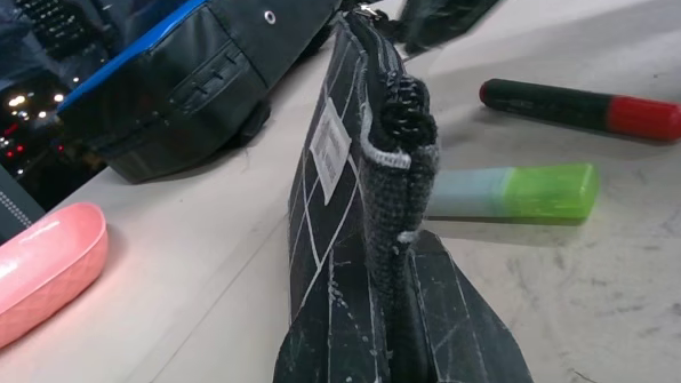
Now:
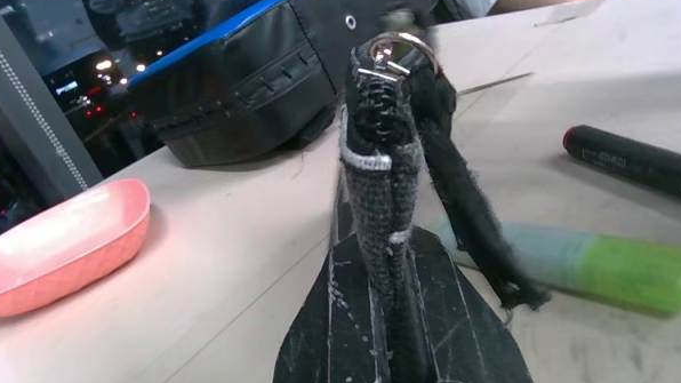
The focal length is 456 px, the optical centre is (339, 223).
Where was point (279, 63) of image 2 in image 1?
[208, 66]
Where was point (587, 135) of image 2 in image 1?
[498, 87]
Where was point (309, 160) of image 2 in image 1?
[253, 155]
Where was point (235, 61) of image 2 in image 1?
[165, 69]
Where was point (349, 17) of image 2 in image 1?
[267, 13]
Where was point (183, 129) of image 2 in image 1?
[124, 146]
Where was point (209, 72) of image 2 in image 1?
[141, 84]
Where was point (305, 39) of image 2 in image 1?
[229, 39]
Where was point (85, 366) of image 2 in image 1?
[73, 382]
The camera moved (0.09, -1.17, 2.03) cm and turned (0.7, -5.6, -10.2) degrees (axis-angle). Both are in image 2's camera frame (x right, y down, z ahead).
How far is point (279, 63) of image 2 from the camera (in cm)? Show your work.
In image 1: (208, 66)
Lens distortion: small
Without the rotation = (208, 66) rotated by (-0.7, 5.6, 10.2) degrees = (284, 59)
Shift in x = 284 - 279 = 5 px, too small to triangulate
Estimated depth ≈ 38.1 cm
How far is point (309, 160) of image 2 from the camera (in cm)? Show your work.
In image 1: (253, 155)
Lens distortion: small
Without the rotation = (253, 155) rotated by (-0.7, 5.6, 10.2) degrees = (311, 151)
Shift in y = 151 - 160 = -9 px, too small to triangulate
Estimated depth ≈ 40.6 cm
